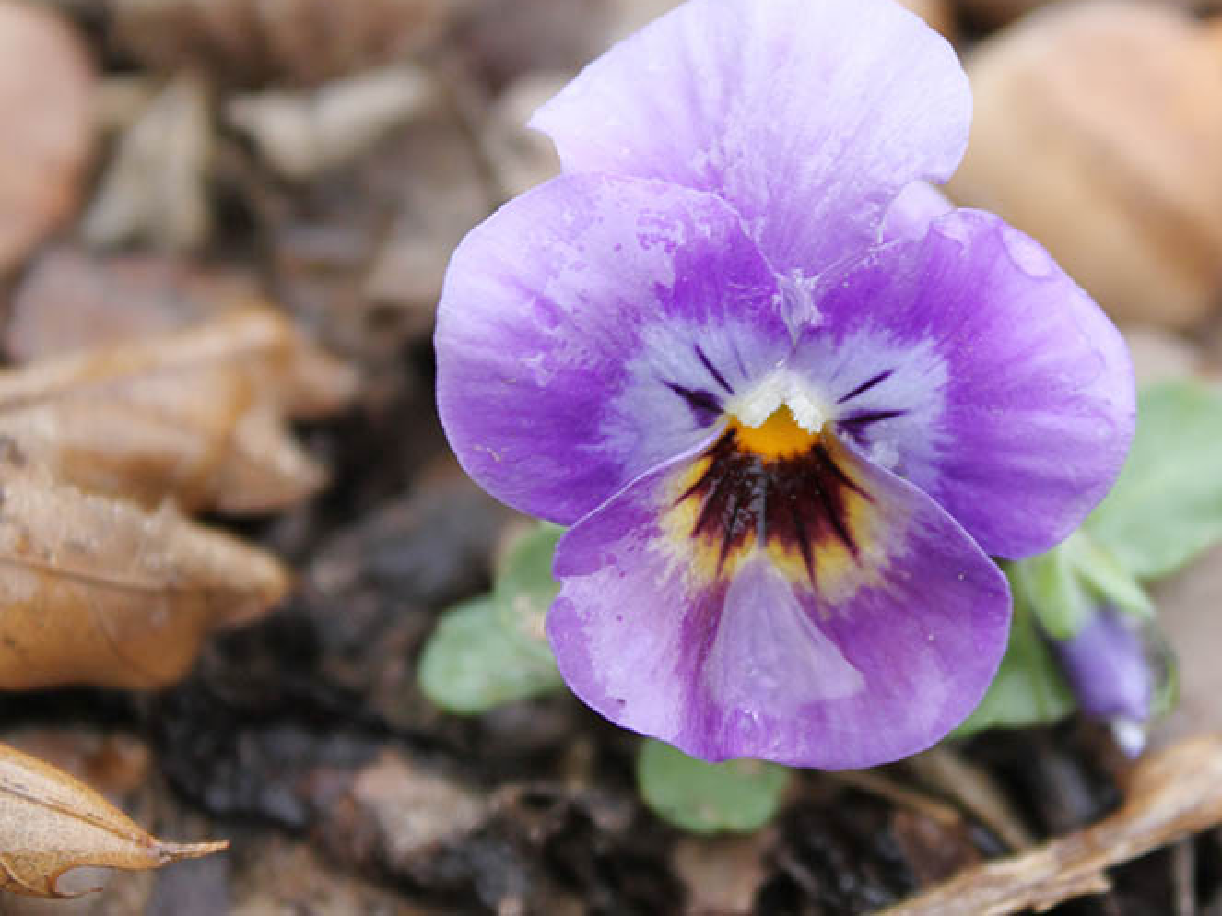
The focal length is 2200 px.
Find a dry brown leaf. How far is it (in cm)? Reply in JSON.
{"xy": [330, 117], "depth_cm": 15.5}
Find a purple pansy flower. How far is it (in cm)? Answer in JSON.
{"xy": [778, 380], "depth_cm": 10.2}
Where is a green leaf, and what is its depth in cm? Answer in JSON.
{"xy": [1189, 474], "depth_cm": 13.0}
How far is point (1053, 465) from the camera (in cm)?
10.0
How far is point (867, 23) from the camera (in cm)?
10.3
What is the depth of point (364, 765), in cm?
12.1
